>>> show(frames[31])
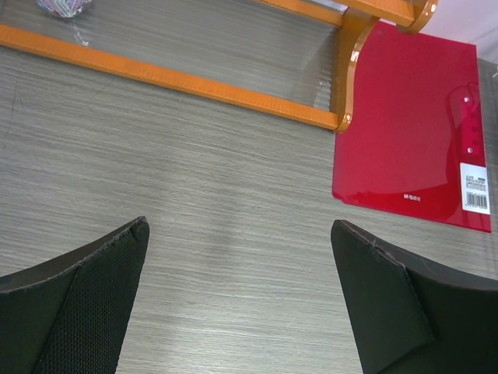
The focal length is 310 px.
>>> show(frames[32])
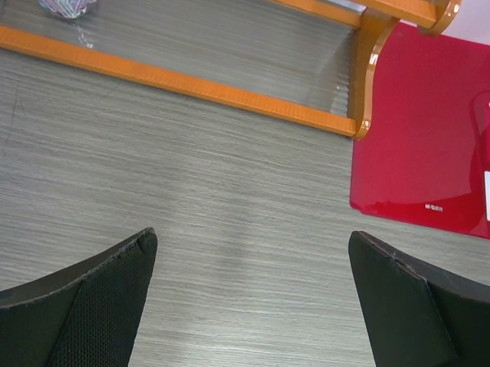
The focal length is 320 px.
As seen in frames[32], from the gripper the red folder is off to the right.
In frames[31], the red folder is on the right.
